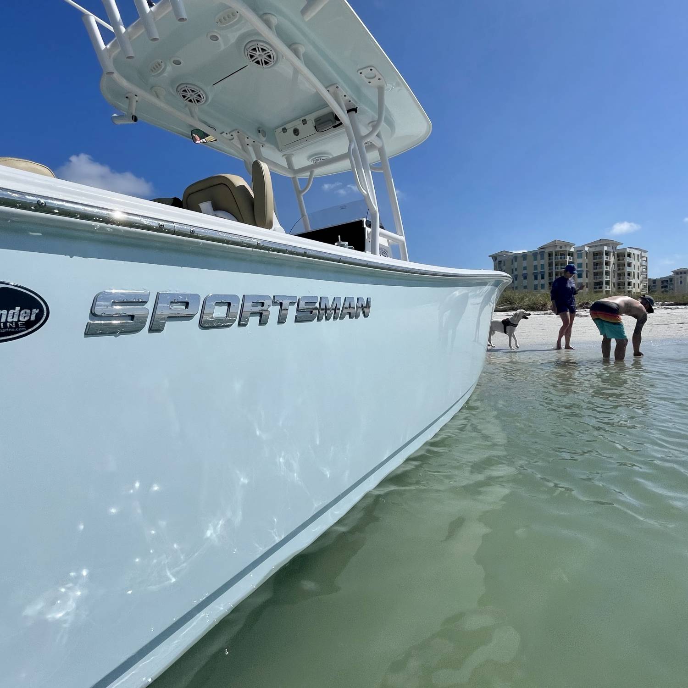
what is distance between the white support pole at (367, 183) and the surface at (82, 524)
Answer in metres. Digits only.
3.41
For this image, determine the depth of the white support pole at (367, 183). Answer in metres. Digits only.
4.25
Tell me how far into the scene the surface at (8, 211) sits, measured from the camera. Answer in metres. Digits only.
1.55
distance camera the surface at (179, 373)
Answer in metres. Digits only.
1.94
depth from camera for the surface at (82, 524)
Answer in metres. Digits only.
1.72
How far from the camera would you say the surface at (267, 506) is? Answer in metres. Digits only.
2.29
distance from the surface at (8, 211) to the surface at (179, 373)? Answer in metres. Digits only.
0.77
